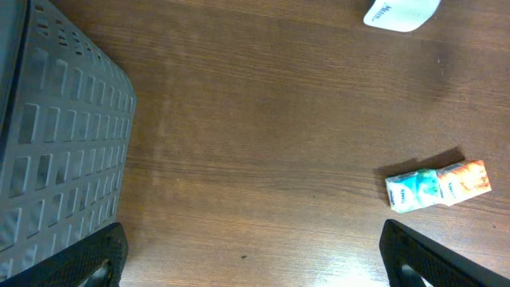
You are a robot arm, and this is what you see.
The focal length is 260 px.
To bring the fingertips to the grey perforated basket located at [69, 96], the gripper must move 6.2 inches left, 0.5 inches up and 5.5 inches forward.
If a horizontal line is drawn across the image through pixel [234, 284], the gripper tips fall above it.
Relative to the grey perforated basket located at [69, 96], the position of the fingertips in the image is lower.
